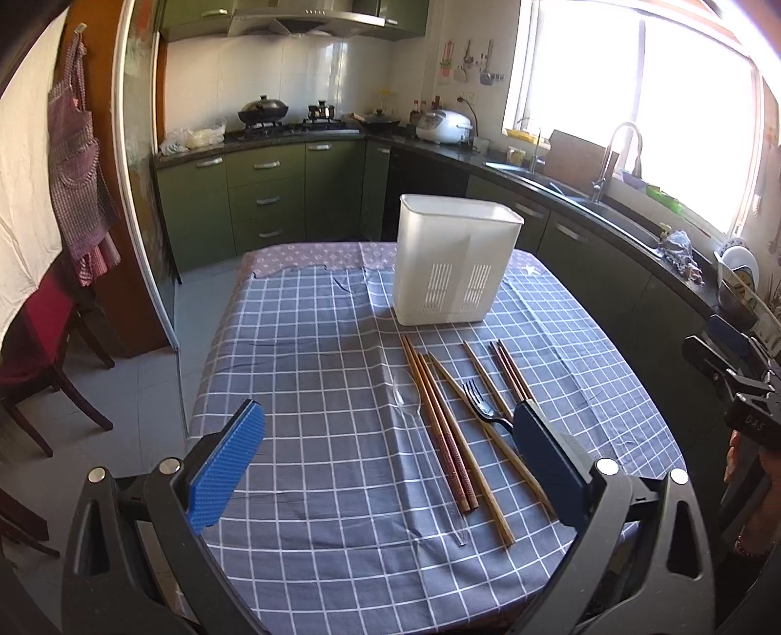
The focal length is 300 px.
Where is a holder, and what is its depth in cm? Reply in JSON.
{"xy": [451, 261], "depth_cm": 33.4}
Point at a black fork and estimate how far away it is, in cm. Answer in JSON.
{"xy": [481, 406], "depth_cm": 30.5}
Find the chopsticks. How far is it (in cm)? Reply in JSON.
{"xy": [441, 430], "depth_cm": 28.0}
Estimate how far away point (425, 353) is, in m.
0.360
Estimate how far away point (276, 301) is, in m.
0.409
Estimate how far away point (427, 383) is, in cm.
32.1
